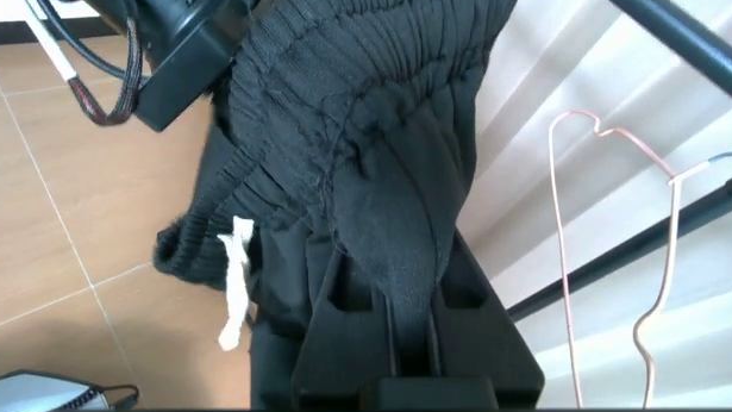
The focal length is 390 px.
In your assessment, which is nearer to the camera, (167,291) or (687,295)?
(687,295)

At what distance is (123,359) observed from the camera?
1.025m

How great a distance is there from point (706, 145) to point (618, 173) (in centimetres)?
12.9

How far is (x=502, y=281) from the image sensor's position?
994mm

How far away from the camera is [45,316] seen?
3.315 ft

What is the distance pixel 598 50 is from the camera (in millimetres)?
631

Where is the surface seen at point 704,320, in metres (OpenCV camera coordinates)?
(0.607, 0.206, 0.686)

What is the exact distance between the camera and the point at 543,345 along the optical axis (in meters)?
1.015

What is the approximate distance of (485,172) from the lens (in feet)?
2.936

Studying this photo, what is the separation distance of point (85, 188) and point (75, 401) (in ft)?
2.351

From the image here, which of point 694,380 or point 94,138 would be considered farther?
point 94,138

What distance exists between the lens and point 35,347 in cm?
97.4

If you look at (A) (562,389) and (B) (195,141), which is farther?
(B) (195,141)

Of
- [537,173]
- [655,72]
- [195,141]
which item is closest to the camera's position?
[655,72]

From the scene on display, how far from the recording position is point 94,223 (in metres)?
1.165

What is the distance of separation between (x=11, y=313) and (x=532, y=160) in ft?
4.407

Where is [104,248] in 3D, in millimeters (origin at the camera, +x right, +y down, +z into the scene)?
(-789, 128, 1142)

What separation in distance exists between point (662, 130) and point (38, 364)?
56.99 inches

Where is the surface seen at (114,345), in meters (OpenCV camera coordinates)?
(-0.686, 0.382, 1.033)

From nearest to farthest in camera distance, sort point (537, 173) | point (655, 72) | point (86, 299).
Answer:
1. point (655, 72)
2. point (537, 173)
3. point (86, 299)

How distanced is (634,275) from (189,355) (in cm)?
111.6

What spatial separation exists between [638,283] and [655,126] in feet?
1.035

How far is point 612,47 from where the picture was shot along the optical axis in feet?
2.031
